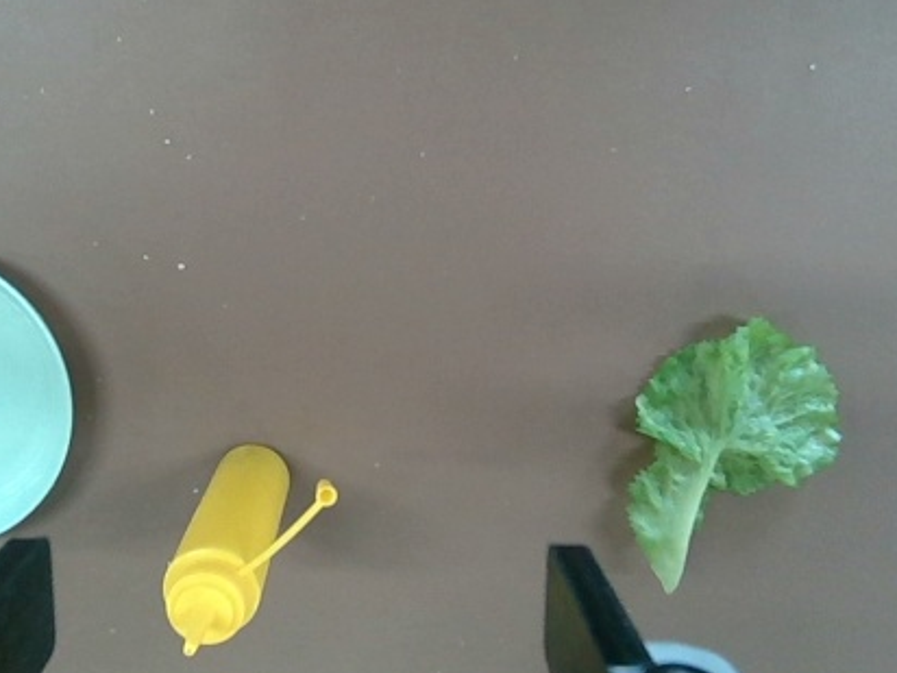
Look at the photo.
Only counting the approach direction, the yellow squeeze bottle is forward of the fingertip plane by 223 mm.
The straight-line distance between the gripper tips and the lettuce is 419 mm.
Measured sideways from the fingers, the position of the yellow squeeze bottle is 58 mm to the left.
